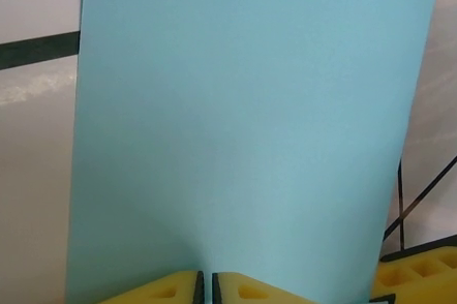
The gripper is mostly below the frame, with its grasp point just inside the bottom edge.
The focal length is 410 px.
Which direction and how far sideways to align the fingertips with the turquoise paper seen at x=256, y=20? Use cm. Positive means right.
1.1
what depth is the turquoise paper seen at x=256, y=20 at
Use cm.
9.8
